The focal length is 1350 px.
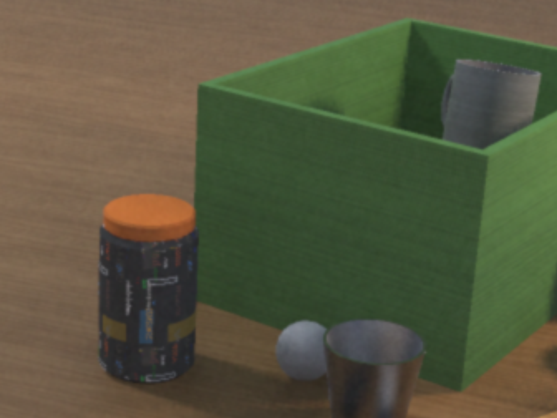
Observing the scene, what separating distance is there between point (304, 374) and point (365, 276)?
4.26 inches

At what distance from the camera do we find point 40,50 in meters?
2.202

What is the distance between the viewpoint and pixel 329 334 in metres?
1.110

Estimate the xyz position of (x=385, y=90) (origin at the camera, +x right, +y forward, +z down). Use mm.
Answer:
(122, 1549, -136)

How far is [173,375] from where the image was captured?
1.171 m

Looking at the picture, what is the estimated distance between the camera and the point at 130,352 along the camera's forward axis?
1155 mm

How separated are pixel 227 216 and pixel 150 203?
0.437 ft

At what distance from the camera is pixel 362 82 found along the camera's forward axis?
59.00 inches

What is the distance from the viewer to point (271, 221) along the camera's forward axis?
1255 millimetres

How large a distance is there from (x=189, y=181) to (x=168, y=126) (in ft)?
0.723

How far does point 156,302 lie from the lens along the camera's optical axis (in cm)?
113.8

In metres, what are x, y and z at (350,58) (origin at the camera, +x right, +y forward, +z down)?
(0.078, 1.465, -0.162)

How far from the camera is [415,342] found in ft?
3.657

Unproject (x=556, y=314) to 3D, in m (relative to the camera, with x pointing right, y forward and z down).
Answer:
(0.279, 1.349, 0.106)

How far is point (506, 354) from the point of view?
4.127ft
